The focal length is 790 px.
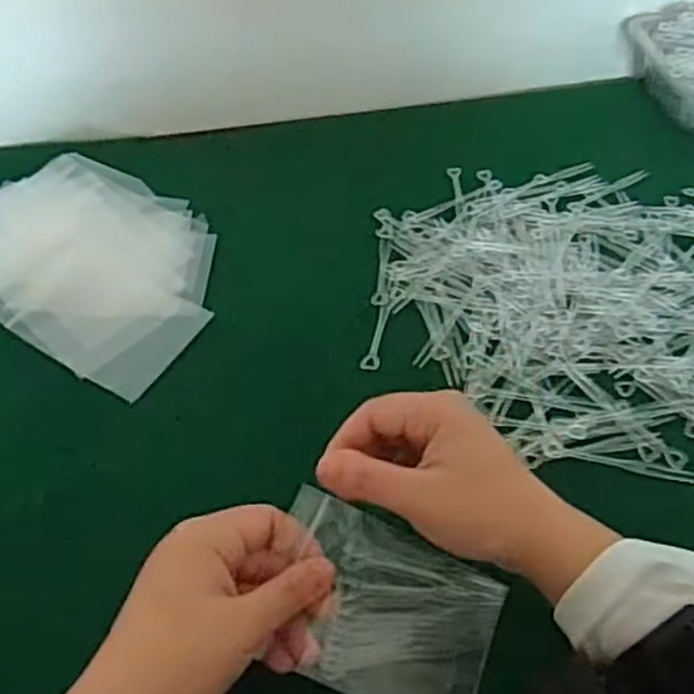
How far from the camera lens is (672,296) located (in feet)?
1.725

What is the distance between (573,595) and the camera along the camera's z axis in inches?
13.07

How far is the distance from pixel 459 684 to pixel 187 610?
0.137 meters

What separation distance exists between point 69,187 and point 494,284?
1.089 ft

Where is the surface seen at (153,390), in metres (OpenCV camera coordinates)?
(-0.123, 0.027, 0.513)

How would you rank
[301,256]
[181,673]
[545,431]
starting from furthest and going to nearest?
[301,256]
[545,431]
[181,673]

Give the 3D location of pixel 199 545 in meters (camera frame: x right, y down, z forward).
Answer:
(-0.065, 0.088, 0.354)

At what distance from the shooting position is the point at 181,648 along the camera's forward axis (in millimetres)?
336

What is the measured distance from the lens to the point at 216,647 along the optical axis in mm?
342

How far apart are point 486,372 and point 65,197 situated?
13.67 inches

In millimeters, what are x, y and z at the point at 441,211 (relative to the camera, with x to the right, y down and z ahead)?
(73, -105, 600)

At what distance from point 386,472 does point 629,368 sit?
21.0 cm

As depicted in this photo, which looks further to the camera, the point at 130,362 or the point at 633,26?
the point at 633,26

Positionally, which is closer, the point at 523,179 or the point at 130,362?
the point at 130,362

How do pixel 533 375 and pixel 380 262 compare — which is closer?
pixel 533 375

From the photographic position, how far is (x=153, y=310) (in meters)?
0.553

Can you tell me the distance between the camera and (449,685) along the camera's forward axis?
377 mm

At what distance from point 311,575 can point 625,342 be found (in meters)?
0.260

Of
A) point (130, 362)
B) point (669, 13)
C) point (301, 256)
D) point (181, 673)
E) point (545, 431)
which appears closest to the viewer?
point (181, 673)

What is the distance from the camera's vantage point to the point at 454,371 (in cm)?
50.0

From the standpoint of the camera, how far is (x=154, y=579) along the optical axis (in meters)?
0.349

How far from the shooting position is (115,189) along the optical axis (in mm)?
619

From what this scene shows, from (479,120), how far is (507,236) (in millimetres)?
176
